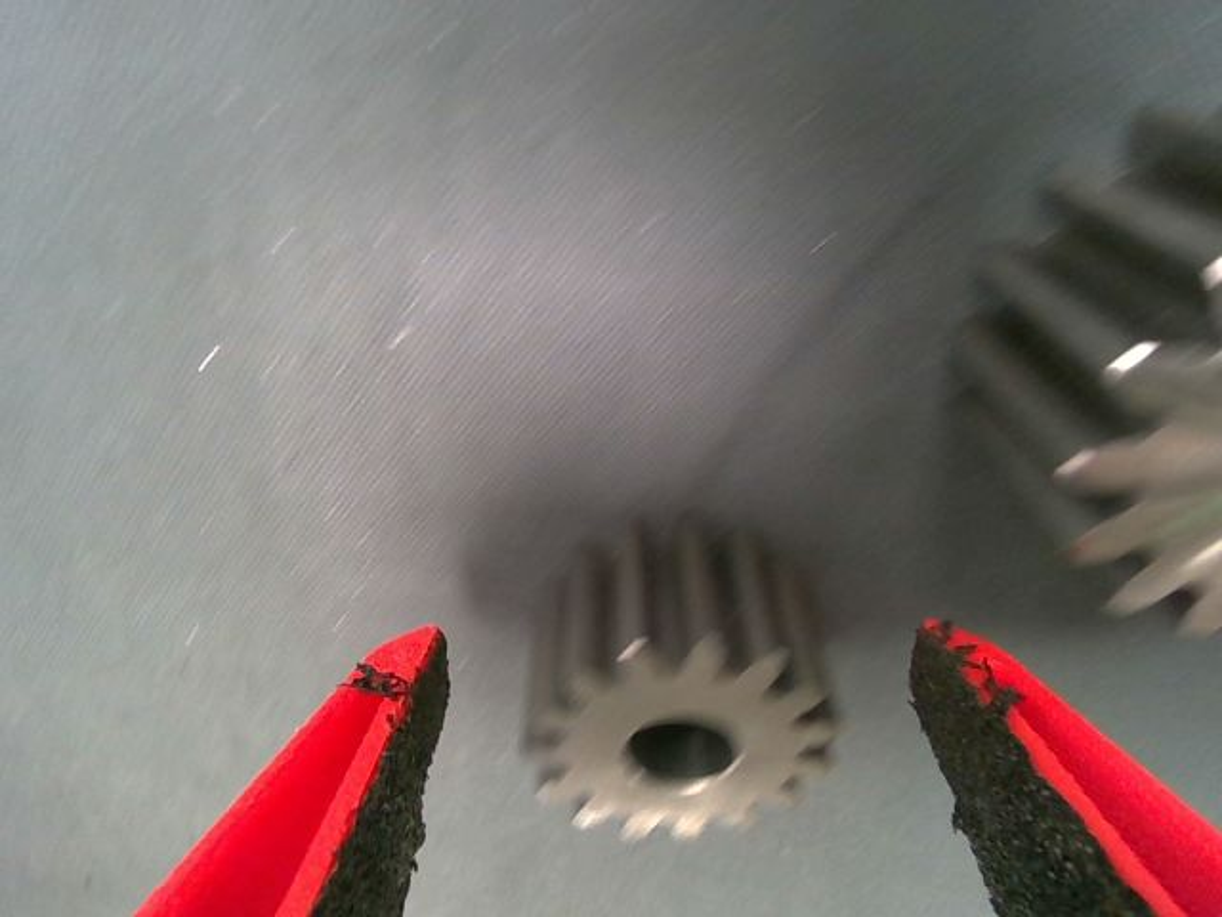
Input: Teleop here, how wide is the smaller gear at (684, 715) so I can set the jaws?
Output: 3.9cm.
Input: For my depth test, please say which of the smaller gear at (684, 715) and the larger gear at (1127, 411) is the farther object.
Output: The smaller gear.
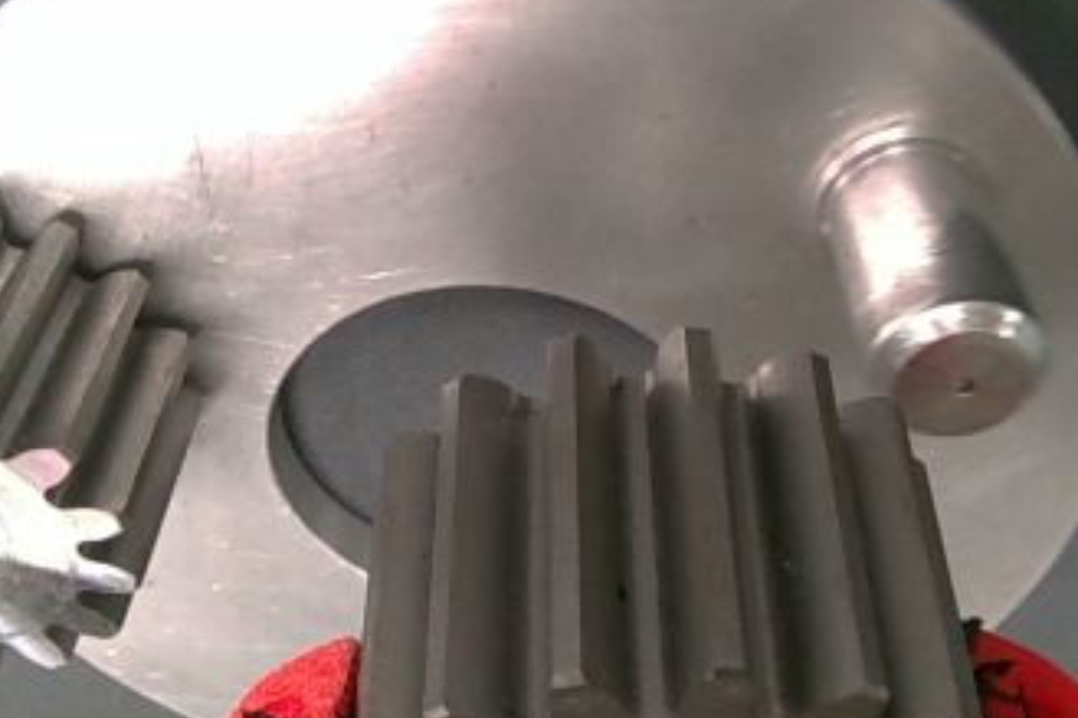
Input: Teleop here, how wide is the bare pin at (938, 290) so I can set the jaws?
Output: 1.4cm.
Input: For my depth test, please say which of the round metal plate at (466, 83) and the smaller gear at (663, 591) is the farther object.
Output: The round metal plate.
